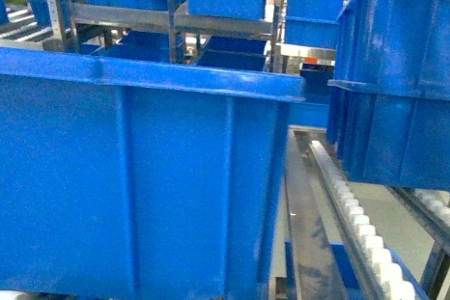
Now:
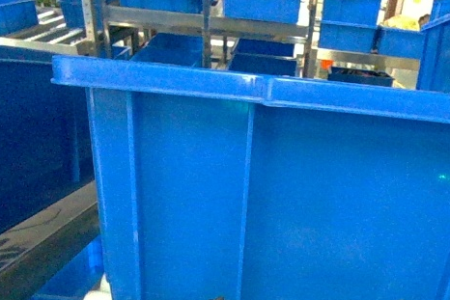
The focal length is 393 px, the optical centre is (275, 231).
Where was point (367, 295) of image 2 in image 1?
[63, 252]
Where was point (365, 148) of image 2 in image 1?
[4, 107]
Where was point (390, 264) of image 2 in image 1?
[72, 221]
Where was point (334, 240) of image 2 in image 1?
[11, 198]
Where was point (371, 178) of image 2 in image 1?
[22, 137]
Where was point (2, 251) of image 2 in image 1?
out of view
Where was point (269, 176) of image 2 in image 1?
out of view
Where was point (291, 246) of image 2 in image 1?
out of view
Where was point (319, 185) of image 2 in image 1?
out of view
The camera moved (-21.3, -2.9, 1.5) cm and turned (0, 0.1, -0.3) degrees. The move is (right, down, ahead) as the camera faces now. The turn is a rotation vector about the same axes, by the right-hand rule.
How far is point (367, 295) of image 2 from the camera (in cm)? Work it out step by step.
In image 1: (63, 252)
Lens distortion: small
Without the rotation = (63, 252) rotated by (0, -0.1, 0.3) degrees = (62, 251)
Shift in x = 62 - 367 = -305 px
Pixels from centre = 62 - 275 = -213 px
Depth = (focal length * move right - pixels from centre * move ahead) / shift = (393 * (-21.3) - (-213) * 1.5) / (-305) = (-8370.9 - (-319.5)) / (-305) = -8051.4 / (-305) = 26.4 cm
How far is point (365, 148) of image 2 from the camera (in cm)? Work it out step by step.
In image 1: (4, 107)
Lens distortion: small
Without the rotation = (4, 107) rotated by (0, -0.1, 0.3) degrees = (4, 105)
Shift in x = 4 - 365 = -361 px
Pixels from centre = 4 - 275 = -271 px
Depth = (focal length * move right - pixels from centre * move ahead) / shift = (393 * (-21.3) - (-271) * 1.5) / (-361) = (-8370.9 - (-406.5)) / (-361) = -7964.4 / (-361) = 22.1 cm
